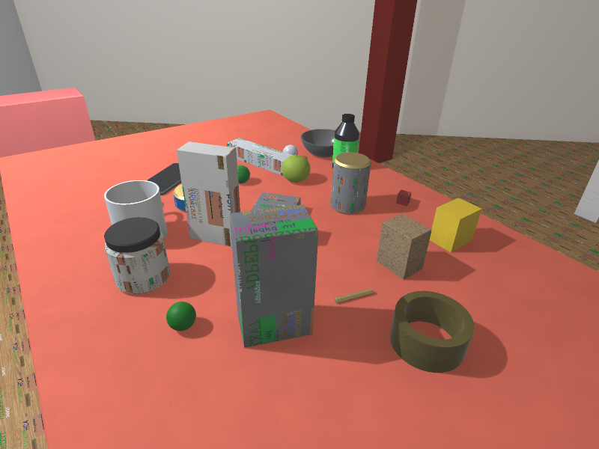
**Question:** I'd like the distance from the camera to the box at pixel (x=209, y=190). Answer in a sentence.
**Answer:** Measured from the camera, the box at pixel (x=209, y=190) is 0.68 m away.

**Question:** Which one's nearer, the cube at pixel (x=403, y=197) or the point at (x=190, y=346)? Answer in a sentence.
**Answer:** In the comparison between the cube at pixel (x=403, y=197) and the point at (x=190, y=346), the closer to the camera is the point at (x=190, y=346).

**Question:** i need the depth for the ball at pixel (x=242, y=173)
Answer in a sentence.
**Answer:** The picture puts the ball at pixel (x=242, y=173) at a depth of 0.91 m.

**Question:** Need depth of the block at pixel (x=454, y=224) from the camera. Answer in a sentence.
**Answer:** The camera sees the block at pixel (x=454, y=224) at a depth of 0.70 m.

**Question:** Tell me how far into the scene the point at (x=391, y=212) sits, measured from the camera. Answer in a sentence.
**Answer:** Measured from the camera, the point at (x=391, y=212) is 0.85 m away.

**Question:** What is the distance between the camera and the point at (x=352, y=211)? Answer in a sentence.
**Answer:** The distance from the camera to the point at (x=352, y=211) is 0.83 m.

